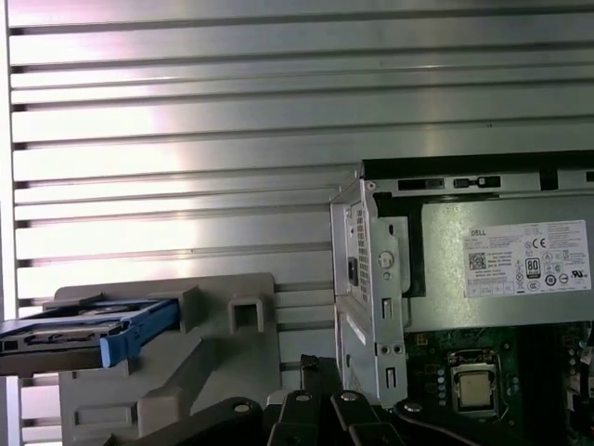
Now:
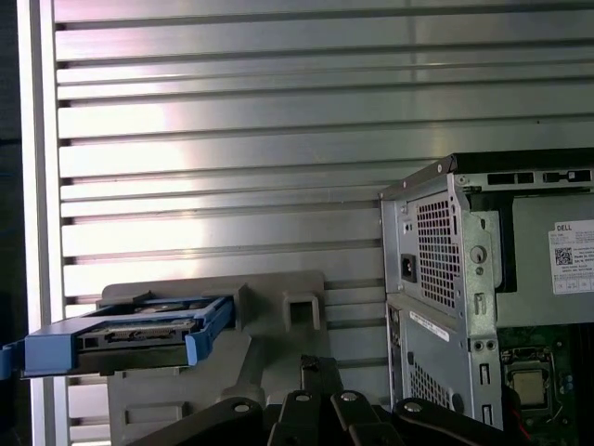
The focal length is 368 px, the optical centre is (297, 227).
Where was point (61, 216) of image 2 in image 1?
[15, 220]
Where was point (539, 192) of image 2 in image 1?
[452, 198]
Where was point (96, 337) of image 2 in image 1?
[15, 340]
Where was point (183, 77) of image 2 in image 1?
[136, 82]
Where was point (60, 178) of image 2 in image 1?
[14, 182]
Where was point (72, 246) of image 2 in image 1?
[26, 249]
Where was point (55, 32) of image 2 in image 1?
[9, 36]
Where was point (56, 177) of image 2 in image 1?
[9, 180]
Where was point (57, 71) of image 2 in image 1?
[11, 75]
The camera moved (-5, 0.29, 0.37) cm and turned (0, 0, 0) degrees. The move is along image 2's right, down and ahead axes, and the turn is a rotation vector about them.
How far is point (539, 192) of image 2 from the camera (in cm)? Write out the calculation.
Same point in image 1: (452, 198)
Lens distortion: small
Without the rotation = (452, 198) rotated by (0, 0, 0) degrees = (452, 198)
Shift in x = 452 - 539 = -87 px
Pixels from centre = 452 - 297 = 155 px
Depth = (focal length * move right - pixels from centre * move ahead) / shift = (368 * (-5) - 155 * 0.37) / (-87) = (-1840 - 57.35) / (-87) = -1897.35 / (-87) = 21.8 cm
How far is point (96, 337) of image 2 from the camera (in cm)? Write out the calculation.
Same point in image 1: (15, 340)
Lens distortion: small
Without the rotation = (15, 340) rotated by (0, 0, 0) degrees = (15, 340)
Shift in x = 15 - 96 = -81 px
Pixels from centre = 15 - 297 = -282 px
Depth = (focal length * move right - pixels from centre * move ahead) / shift = (368 * (-5) - (-282) * 0.37) / (-81) = (-1840 - (-104.34)) / (-81) = -1735.66 / (-81) = 21.4 cm
